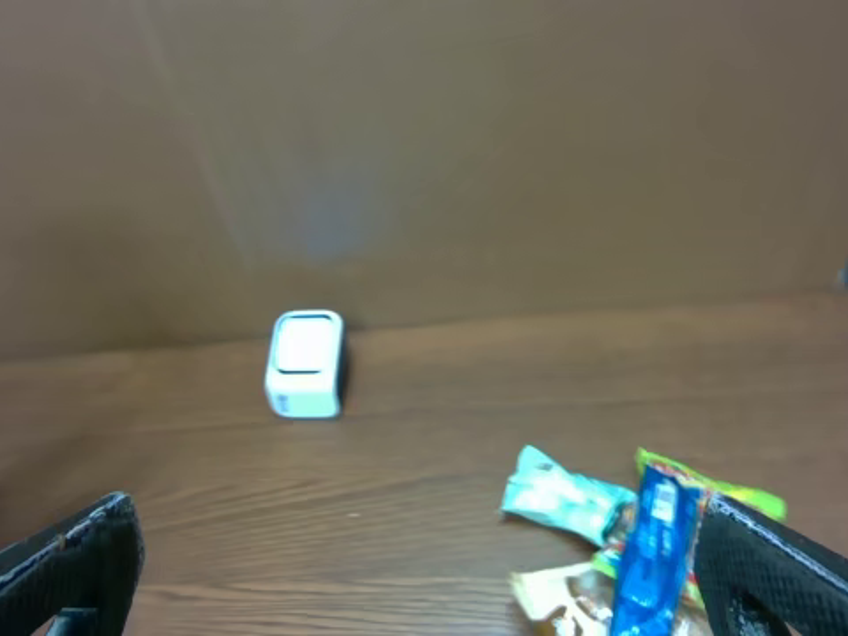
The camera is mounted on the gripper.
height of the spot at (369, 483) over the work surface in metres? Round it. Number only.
0.00
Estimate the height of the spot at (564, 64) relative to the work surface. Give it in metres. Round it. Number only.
0.35
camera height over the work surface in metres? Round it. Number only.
0.58
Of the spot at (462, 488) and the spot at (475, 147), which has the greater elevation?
spot at (475, 147)
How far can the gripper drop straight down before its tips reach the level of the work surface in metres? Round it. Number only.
0.49
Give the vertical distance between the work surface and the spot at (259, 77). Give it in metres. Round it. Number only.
0.38
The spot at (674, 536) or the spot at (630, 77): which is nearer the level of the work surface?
spot at (674, 536)
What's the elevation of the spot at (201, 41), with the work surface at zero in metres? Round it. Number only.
0.43
